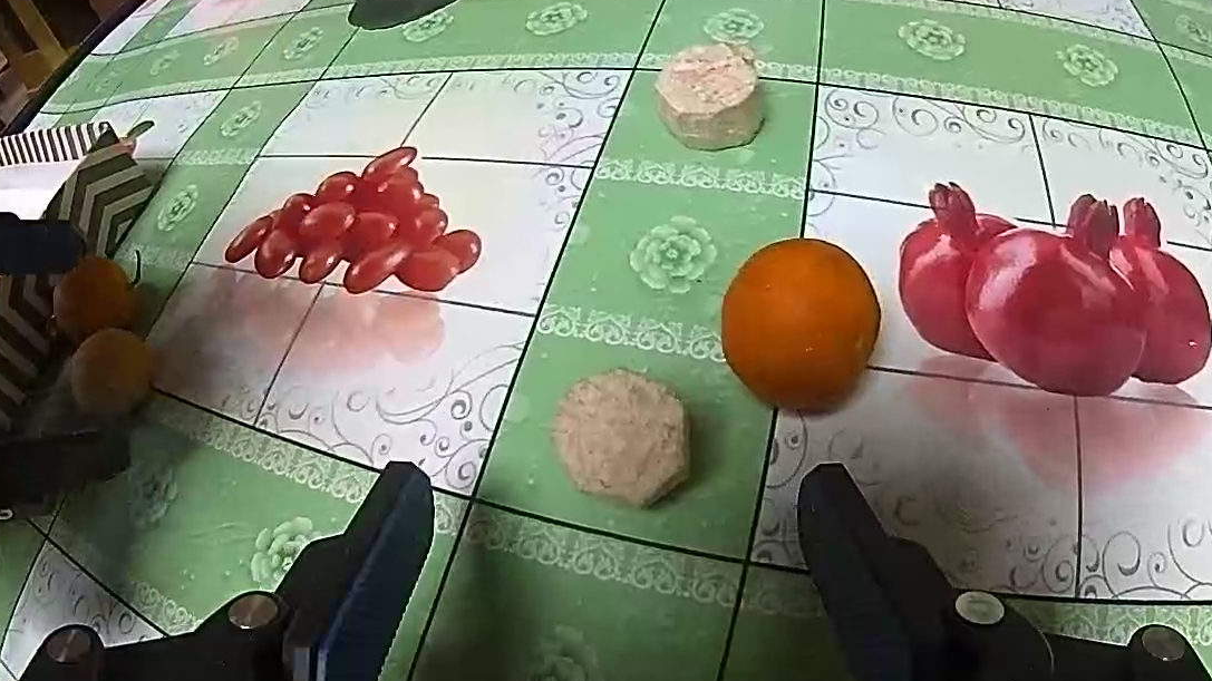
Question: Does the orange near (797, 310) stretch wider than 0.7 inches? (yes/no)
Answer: Yes.

